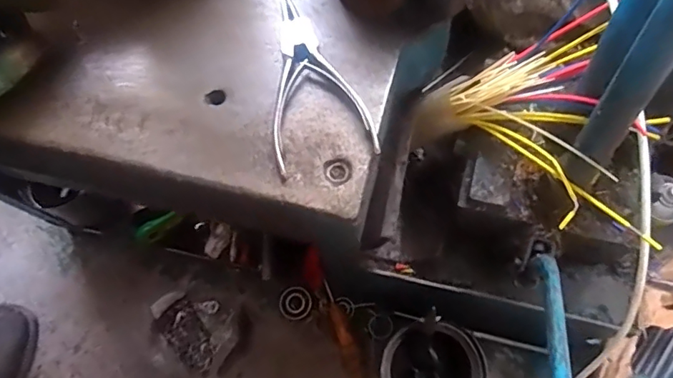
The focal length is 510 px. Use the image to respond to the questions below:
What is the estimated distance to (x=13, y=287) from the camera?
79.3 cm

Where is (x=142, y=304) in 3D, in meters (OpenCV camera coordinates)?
(-0.278, 0.168, 0.761)

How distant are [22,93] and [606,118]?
0.403 meters

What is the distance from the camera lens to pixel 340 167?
1.170 feet

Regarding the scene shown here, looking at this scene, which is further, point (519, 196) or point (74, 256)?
point (74, 256)

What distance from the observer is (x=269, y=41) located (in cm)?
38.4

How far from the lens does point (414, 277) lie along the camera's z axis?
1.665 ft

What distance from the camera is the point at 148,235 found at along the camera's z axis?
741 millimetres

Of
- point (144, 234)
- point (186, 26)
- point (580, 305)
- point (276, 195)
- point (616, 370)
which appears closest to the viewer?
point (276, 195)

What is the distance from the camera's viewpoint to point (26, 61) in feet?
1.183

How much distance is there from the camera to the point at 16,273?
0.799m

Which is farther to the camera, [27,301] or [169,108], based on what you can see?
[27,301]

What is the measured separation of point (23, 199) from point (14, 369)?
24.9 cm

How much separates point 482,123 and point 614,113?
0.130m

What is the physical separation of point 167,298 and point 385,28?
512 millimetres

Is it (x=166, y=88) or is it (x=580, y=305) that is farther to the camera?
(x=580, y=305)

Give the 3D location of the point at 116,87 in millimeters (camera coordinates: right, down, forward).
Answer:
(-157, -73, 381)

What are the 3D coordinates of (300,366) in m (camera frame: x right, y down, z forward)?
(-0.049, 0.254, 0.729)

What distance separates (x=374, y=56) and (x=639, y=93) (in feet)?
0.588

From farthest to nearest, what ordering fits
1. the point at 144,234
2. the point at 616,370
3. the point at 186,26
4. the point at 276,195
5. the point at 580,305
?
the point at 144,234 > the point at 616,370 > the point at 580,305 > the point at 186,26 > the point at 276,195

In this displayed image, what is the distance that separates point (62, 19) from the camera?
0.387 m

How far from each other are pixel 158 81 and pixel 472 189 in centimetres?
26.2

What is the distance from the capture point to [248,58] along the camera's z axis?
15.04 inches
